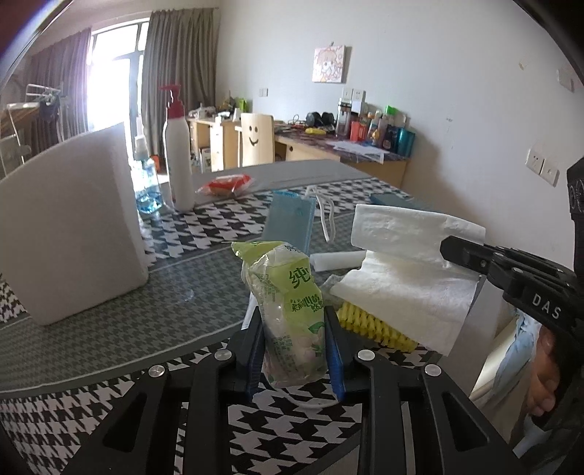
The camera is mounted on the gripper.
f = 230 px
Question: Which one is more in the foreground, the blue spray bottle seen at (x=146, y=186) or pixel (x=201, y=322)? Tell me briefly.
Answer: Pixel (x=201, y=322), I think.

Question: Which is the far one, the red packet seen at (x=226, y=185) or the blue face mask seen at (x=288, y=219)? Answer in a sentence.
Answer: The farther one is the red packet.

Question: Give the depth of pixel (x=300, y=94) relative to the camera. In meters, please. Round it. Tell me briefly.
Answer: Close to 1.46 meters.

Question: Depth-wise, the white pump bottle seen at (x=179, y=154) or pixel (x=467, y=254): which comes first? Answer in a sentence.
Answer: Pretty sure it's pixel (x=467, y=254).

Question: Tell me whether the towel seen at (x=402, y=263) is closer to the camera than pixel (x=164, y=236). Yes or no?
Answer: yes

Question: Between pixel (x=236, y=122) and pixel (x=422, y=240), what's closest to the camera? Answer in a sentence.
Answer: Pixel (x=422, y=240) sits closer.

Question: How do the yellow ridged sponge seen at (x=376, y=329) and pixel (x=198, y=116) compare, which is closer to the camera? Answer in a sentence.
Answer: The yellow ridged sponge seen at (x=376, y=329) is the nearer one.

